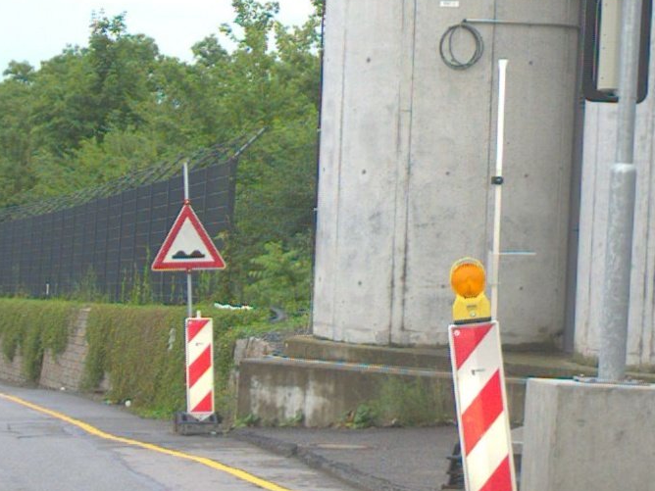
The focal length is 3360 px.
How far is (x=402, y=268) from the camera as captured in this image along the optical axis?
118ft

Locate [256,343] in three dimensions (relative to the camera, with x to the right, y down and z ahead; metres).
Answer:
(-0.87, 1.19, 41.04)

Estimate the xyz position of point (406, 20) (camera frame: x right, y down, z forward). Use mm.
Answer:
(843, -2388, 36005)

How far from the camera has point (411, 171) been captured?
35.9 m

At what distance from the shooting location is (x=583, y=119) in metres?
35.8

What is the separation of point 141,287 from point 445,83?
2545 cm

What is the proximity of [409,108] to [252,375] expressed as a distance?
6109mm

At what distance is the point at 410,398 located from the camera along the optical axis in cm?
3475

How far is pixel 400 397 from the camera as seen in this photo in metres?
35.0

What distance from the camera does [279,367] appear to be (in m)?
36.4

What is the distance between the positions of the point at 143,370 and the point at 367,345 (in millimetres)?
18427

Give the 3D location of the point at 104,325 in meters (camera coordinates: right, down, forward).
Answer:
(-4.31, 1.53, 64.72)

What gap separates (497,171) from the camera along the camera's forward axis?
3563 centimetres

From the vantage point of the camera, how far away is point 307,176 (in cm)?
5190

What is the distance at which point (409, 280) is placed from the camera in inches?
1415
